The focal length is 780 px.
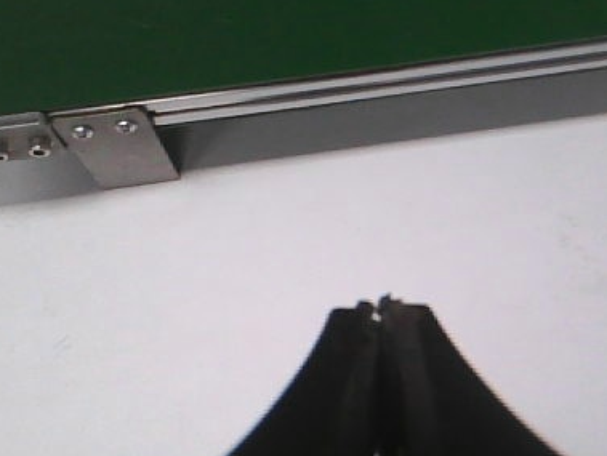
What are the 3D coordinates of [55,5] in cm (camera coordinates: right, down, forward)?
(-8.4, -7.6, 27.2)

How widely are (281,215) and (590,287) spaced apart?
0.14 meters

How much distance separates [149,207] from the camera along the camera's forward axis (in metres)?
0.35

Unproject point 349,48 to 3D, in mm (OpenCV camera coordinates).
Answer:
(17, -67, 292)

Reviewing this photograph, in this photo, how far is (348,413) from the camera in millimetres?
88

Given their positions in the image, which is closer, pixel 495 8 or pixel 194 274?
pixel 495 8

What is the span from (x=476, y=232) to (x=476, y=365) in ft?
0.19

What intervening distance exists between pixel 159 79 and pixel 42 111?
0.04 meters

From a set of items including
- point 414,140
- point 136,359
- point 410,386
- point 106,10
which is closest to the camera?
point 410,386

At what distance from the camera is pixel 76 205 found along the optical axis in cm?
35.5

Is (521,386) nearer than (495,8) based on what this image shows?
No

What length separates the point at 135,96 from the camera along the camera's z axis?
0.30m

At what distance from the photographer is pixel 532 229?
0.34m

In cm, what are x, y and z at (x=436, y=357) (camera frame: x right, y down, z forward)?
(1.7, 1.7, 10.1)

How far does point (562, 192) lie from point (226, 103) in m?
0.16

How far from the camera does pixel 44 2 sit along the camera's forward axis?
271 millimetres

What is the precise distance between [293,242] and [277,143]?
0.05 meters

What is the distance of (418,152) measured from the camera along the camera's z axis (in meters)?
0.36

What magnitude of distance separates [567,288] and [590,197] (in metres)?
0.04

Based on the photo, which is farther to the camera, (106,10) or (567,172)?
(567,172)

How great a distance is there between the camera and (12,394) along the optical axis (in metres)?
0.33

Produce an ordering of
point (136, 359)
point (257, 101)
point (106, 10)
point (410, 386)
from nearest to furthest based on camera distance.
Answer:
point (410, 386) < point (106, 10) < point (257, 101) < point (136, 359)

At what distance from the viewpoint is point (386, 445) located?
10.7cm
